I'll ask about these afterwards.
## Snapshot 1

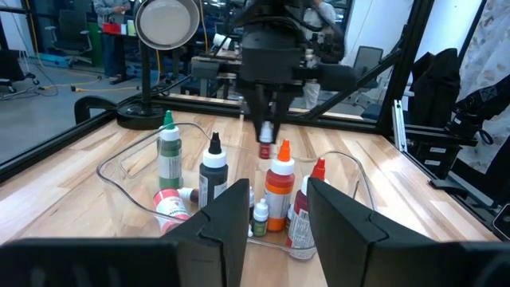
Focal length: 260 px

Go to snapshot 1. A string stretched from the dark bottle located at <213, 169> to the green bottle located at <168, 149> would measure one hundred one millimetres.
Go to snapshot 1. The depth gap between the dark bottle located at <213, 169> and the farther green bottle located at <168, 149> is sixty-three millimetres.
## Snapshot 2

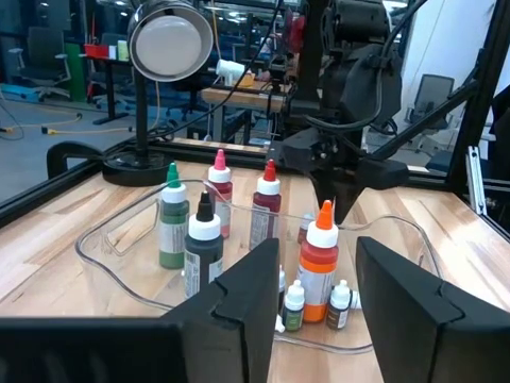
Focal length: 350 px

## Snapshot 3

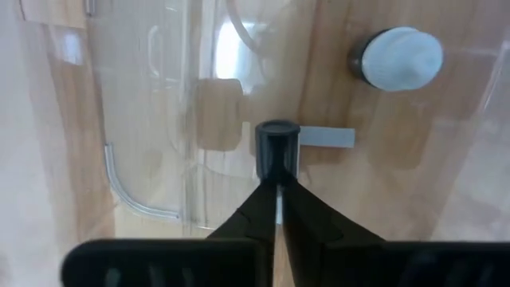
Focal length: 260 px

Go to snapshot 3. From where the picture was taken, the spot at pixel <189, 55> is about one hundred seventeen millimetres away.
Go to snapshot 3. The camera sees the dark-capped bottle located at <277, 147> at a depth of one hundred millimetres.
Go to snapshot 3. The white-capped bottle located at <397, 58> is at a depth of eighty millimetres.
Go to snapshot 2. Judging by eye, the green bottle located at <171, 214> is three hundred seventy-nine millimetres from the camera.
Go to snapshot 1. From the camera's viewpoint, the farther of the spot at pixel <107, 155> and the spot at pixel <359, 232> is the spot at pixel <107, 155>.
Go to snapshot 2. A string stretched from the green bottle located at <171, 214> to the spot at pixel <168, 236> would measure twenty-seven millimetres.
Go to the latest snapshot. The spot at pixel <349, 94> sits one hundred thirteen millimetres from the camera.
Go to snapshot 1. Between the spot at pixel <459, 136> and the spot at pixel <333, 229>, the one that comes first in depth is the spot at pixel <333, 229>.
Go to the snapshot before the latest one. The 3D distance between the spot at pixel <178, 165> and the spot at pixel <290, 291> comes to five hundred two millimetres.
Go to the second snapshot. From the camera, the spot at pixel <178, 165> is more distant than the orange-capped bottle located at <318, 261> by four hundred forty-seven millimetres.
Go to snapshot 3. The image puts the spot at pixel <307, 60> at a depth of one hundred eleven millimetres.
